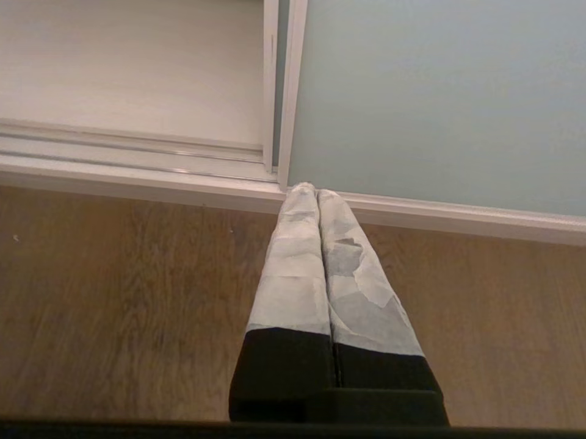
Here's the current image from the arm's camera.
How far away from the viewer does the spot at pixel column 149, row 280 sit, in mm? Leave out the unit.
737
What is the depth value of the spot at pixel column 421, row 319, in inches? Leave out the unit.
29.9
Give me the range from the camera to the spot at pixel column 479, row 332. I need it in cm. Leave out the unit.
76.1
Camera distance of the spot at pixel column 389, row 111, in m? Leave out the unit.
0.543
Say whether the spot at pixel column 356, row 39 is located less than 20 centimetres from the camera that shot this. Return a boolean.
false
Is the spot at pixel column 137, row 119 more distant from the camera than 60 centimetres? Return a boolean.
true
